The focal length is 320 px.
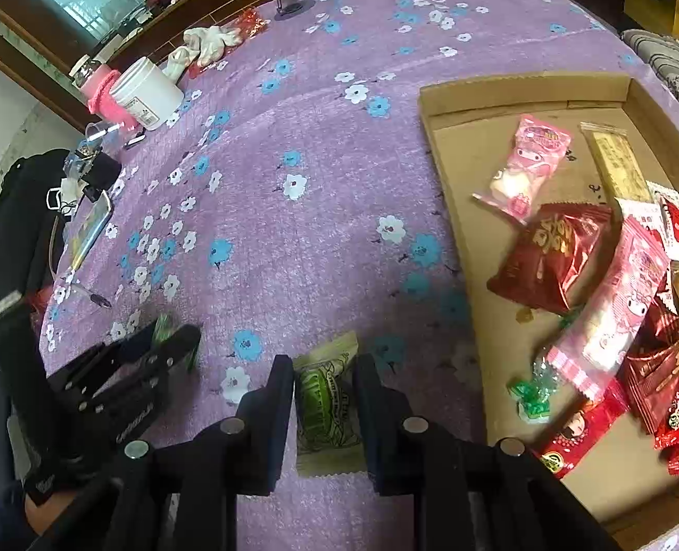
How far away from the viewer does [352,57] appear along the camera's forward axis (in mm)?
304

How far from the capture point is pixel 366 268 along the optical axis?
0.207 m

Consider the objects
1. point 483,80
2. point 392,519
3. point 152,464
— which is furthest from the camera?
point 483,80

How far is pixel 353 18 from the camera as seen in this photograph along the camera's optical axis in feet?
1.097

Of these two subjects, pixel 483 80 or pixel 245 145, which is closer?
pixel 483 80

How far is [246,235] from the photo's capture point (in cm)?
25.3

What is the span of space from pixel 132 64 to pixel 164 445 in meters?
1.399

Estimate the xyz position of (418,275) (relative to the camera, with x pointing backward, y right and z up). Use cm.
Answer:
(-19.3, 4.9, 0.0)

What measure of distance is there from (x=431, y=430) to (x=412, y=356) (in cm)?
10.2

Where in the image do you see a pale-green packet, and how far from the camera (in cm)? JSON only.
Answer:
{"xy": [326, 412], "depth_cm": 10.7}

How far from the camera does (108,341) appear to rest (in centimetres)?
27.7

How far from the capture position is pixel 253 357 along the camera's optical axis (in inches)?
8.29

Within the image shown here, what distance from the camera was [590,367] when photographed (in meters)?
0.112

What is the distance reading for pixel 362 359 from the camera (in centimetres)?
11.4

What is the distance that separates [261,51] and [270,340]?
416 millimetres

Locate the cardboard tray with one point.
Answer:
(457, 220)

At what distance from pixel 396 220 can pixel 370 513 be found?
185 mm

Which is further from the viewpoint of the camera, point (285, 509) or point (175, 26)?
point (175, 26)

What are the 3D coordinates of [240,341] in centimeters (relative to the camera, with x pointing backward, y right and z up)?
(-21.8, -7.0, -4.7)
